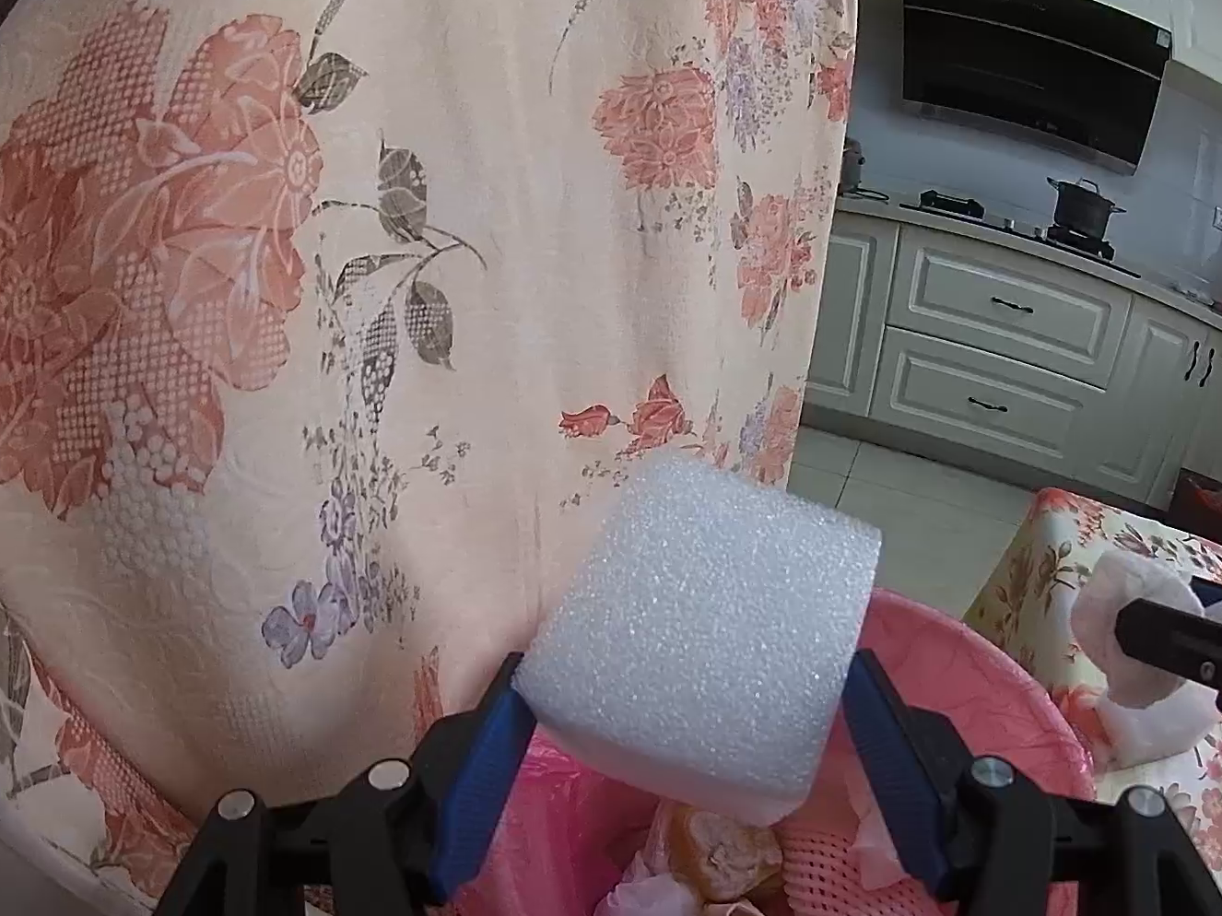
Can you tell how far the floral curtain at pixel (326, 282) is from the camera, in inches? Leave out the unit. 4.2
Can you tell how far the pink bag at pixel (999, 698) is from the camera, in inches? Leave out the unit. 9.0
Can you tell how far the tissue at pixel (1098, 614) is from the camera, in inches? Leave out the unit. 5.7
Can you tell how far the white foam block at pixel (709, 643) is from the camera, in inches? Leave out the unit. 4.4
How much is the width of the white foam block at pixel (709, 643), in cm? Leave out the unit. 6.0
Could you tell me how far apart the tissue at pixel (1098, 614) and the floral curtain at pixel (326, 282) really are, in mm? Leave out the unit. 235
